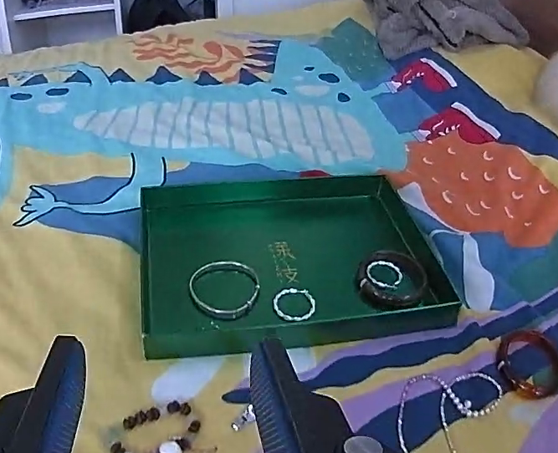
Q1. Estimate the camera's range to the surface at column 169, row 376. I need it in cm. Answer in JSON.
A1. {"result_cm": 41.5}

Q2. How far would I have to move to get from the surface at column 393, row 363 to the surface at column 450, row 10 in a straight line in cm? Answer in JSON.
A2. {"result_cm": 69.6}

Q3. distance camera the surface at column 0, row 230
I need it in cm. Answer in JSON.
A3. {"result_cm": 53.5}

Q4. Quick one: the surface at column 386, row 399 nearer the lens than the surface at column 450, row 10? Answer in JSON.
A4. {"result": true}

Q5. Can you tell how far the surface at column 393, row 363 is from the camera in cm? Answer in JSON.
A5. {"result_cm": 44.8}

